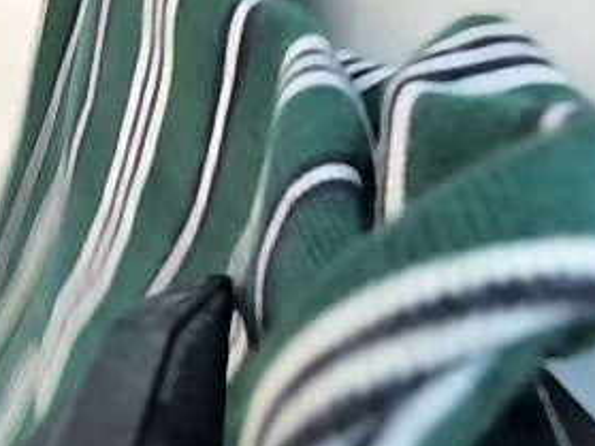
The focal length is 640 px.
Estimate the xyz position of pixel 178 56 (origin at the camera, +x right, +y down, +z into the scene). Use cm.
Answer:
(-2.7, -3.7, 14.5)

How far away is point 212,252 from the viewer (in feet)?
0.411

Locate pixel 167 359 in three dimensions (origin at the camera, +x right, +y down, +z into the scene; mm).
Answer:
(-14, 14, 66)

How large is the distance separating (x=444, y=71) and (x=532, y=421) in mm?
45

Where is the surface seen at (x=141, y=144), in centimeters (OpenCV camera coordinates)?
(-3.8, -1.9, 15.6)

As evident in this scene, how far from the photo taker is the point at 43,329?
0.622ft

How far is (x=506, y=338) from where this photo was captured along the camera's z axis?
0.200 feet

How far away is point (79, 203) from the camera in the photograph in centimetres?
18.4

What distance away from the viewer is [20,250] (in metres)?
0.225

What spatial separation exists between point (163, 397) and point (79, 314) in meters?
0.116

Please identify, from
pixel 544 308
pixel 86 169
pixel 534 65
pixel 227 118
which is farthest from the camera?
pixel 86 169

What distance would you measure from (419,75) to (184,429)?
0.053m

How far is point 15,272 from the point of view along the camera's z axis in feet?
0.743

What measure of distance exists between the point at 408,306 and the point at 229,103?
0.260 ft

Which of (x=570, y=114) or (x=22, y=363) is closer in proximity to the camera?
(x=570, y=114)

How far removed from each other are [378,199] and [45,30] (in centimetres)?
17.4

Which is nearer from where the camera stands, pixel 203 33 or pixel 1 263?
pixel 203 33

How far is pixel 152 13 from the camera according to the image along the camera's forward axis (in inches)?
6.08

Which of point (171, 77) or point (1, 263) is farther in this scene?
point (1, 263)

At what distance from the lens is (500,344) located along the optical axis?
61mm

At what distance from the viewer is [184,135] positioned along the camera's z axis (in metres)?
0.141

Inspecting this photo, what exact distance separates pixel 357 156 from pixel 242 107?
0.048 m

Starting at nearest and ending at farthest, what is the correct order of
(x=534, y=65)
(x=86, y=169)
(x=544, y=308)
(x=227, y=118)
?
(x=544, y=308), (x=534, y=65), (x=227, y=118), (x=86, y=169)
